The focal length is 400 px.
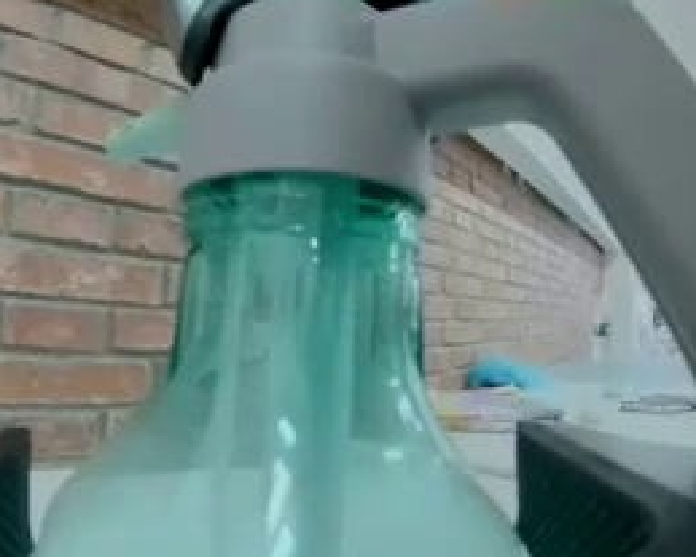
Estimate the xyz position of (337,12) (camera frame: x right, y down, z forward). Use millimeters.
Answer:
(-1, -74, 99)

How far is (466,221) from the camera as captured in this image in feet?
3.53

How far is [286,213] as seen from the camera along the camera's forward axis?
91mm

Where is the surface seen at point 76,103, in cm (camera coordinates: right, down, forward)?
(-30.9, -19.9, 37.6)

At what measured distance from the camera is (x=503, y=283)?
4.159 ft

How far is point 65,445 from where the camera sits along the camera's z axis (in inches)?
14.25

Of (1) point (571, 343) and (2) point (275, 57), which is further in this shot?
(1) point (571, 343)

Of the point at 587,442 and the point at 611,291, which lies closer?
the point at 587,442

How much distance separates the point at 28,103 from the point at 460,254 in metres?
0.96

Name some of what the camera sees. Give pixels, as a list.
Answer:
- spray bottle (288, 413)

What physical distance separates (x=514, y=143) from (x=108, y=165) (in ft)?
3.40

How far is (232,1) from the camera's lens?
10.1 centimetres

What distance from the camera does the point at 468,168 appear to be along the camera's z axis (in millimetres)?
1110

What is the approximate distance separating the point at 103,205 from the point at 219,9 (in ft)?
1.27

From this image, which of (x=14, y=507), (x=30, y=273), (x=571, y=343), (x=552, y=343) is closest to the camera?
(x=14, y=507)

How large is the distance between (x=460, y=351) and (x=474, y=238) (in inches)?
12.26

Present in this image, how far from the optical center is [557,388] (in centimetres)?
97.9

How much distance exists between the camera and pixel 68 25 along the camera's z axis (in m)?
0.36
